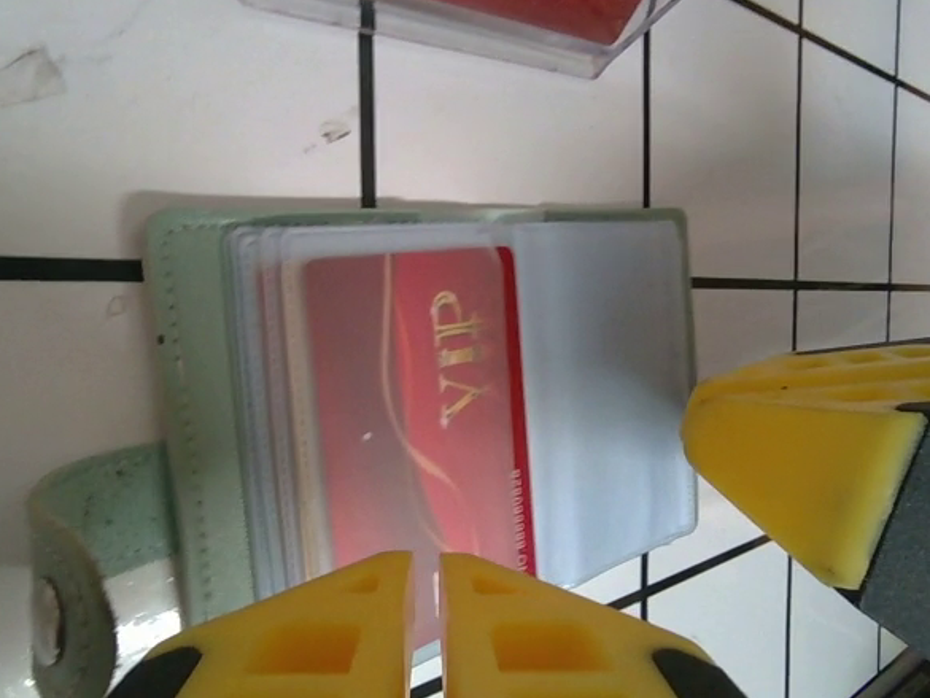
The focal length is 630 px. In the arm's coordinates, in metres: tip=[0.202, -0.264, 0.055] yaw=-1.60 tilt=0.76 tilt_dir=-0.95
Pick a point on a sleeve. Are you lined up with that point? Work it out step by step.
Sleeve: pixel (406, 412)
Going straight down, the gripper lands at: (309, 520)
Offset right in the picture ≈ 0.021 m
Offset up in the picture ≈ 0.020 m
Picture right, in the arm's axes = (cos(yaw), sin(yaw)) = (cos(-1.60), sin(-1.60)) = (-0.029, -1.000)
Picture up, in the arm's axes = (-sin(yaw), cos(yaw)) = (1.000, -0.029)
Move = offset right * picture right + offset up * picture up = 0.021 * (-0.029, -1.000) + 0.020 * (1.000, -0.029) = (0.019, -0.022) m
Goal = tip + move = (0.202, -0.264) + (0.019, -0.022) = (0.221, -0.286) m
Length of the move = sqrt(0.019^2 + (-0.022)^2) = 0.029 m
Lined up (within 0.02 m)? 0.029 >= 0.02, so no
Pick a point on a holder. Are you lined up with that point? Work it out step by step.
Holder: pixel (452, 5)
Going straight down, the gripper lands at: (309, 520)
Offset right in the picture ≈ 0.033 m
Offset up in the picture ≈ 0.109 m
Picture right, in the arm's axes = (cos(yaw), sin(yaw)) = (cos(-1.60), sin(-1.60)) = (-0.029, -1.000)
Picture up, in the arm's axes = (-sin(yaw), cos(yaw)) = (1.000, -0.029)
Move = offset right * picture right + offset up * picture up = 0.033 * (-0.029, -1.000) + 0.109 * (1.000, -0.029) = (0.108, -0.036) m
Goal = tip + move = (0.202, -0.264) + (0.108, -0.036) = (0.310, -0.300) m
Length of the move = sqrt(0.108^2 + (-0.036)^2) = 0.114 m
Lined up (within 0.02 m)? 0.114 >= 0.02, so no
